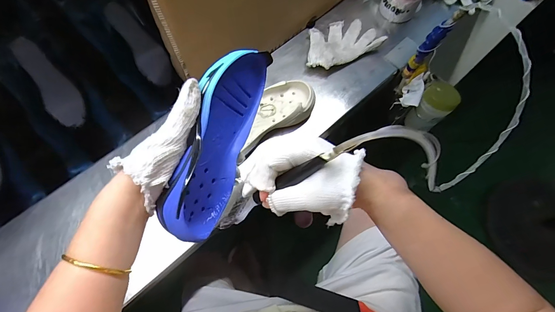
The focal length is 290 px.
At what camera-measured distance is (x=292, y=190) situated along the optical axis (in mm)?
289

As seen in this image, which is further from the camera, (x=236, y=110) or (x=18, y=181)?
(x=18, y=181)

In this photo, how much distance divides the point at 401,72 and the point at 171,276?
3.326ft

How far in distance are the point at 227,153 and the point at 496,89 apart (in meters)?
1.204

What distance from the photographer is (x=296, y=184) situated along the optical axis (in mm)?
291

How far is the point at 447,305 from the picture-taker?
30.7cm

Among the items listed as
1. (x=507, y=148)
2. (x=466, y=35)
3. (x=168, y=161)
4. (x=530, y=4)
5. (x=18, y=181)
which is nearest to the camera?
(x=168, y=161)

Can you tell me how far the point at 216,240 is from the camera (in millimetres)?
1109

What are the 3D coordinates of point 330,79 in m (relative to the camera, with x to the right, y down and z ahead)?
(0.112, -0.162, 0.623)

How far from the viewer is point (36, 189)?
563 millimetres

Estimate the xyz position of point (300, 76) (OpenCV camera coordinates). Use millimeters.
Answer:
(50, -173, 637)

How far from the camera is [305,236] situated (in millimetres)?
1123

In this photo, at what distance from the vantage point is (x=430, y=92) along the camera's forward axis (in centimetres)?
66.1

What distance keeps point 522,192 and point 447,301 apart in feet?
4.494

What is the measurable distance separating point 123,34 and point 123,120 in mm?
193

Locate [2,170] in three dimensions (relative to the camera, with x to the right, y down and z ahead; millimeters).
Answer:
(-530, 27, 568)

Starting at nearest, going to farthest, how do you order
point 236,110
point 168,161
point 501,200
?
point 168,161 → point 236,110 → point 501,200

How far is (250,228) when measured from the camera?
1148 millimetres

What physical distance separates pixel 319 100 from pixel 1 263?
0.619 m

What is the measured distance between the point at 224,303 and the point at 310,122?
404 millimetres

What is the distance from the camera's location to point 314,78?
621mm

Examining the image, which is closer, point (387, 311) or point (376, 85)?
point (387, 311)
